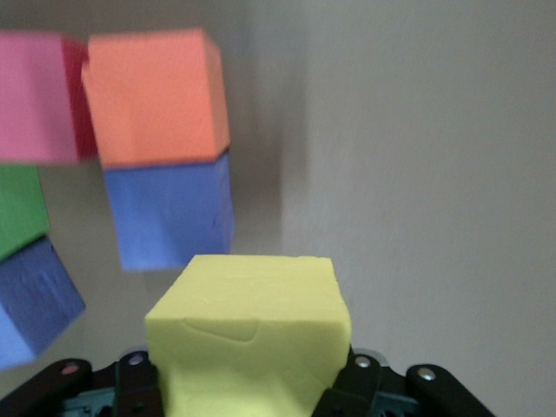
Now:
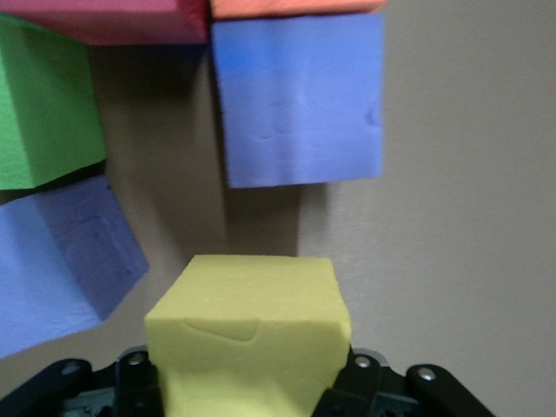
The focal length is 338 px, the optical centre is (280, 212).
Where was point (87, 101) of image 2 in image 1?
[33, 190]
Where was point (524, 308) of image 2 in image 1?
[385, 342]
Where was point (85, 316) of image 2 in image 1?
[22, 354]
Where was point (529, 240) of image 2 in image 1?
[383, 291]
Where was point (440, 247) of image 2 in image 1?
hidden
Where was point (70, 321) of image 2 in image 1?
[11, 358]
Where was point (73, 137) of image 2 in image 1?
[19, 221]
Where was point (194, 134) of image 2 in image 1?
hidden
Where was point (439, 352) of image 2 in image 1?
hidden
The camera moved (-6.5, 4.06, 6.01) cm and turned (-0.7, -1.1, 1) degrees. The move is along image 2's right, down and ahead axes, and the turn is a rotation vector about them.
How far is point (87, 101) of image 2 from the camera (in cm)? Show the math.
In image 1: (33, 190)
Lens distortion: small
Without the rotation = (33, 190) rotated by (0.7, 1.1, -1) degrees = (42, 190)
Shift in y = 190 − 101 = 89 px
Pixels from centre = 190 − 212 = -22 px
Depth = (focal length × move down − pixels from centre × move ahead) ÷ shift = (338 × 4.06 − (-22) × 6.01) ÷ 89 = (1372.28 − (-132.22)) ÷ 89 = 1504.5 ÷ 89 = 16.9 cm
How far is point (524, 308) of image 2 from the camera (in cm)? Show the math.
In image 1: (385, 342)
Lens distortion: small
Without the rotation = (385, 342) rotated by (0.7, 1.1, -1) degrees = (394, 336)
Shift in x = 394 − 524 = -130 px
Pixels from centre = 394 − 280 = 114 px
Depth = (focal length × move right − pixels from centre × move ahead) ÷ shift = (338 × (-6.5) − 114 × 6.01) ÷ (-130) = (-2197 − 685.14) ÷ (-130) = -2882.14 ÷ (-130) = 22.2 cm
